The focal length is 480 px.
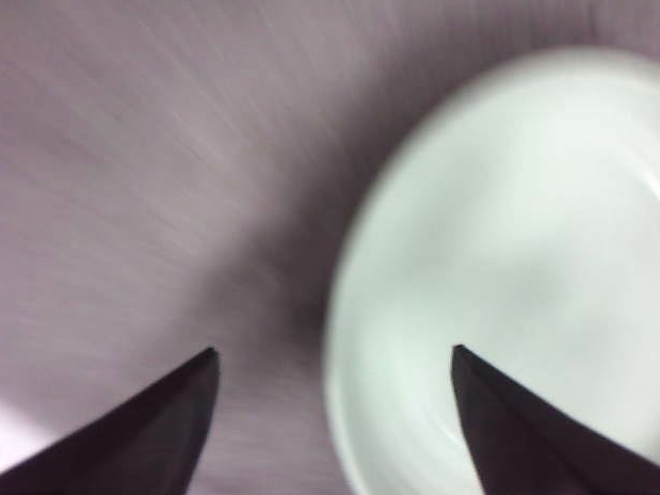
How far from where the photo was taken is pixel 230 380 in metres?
0.184

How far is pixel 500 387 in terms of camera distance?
0.100 m

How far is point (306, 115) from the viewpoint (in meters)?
0.180

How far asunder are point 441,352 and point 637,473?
0.127m

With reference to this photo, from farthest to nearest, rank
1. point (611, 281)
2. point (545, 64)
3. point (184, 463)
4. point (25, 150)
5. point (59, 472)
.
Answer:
point (611, 281) → point (545, 64) → point (25, 150) → point (184, 463) → point (59, 472)

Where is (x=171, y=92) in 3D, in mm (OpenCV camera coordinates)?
(-55, -54, 169)

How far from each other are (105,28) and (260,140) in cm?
6.2

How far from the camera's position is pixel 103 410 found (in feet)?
0.578

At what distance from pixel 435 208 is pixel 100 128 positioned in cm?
12.2

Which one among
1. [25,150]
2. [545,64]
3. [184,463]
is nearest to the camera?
[184,463]

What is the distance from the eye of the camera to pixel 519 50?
197 millimetres

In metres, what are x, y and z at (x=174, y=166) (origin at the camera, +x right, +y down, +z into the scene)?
(-0.055, -0.029, 0.172)

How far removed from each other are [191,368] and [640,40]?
0.227 m

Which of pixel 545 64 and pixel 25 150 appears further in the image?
pixel 545 64

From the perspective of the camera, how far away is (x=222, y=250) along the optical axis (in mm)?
178

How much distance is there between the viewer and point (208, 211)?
176 millimetres

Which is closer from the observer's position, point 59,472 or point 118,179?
point 59,472

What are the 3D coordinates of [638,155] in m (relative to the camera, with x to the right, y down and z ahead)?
(0.127, -0.038, 0.198)

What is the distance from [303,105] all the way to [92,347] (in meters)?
0.115

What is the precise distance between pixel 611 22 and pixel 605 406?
0.551 feet

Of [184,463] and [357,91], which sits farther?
[357,91]

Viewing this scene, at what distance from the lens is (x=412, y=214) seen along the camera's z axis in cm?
17.7

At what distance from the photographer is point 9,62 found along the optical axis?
157mm
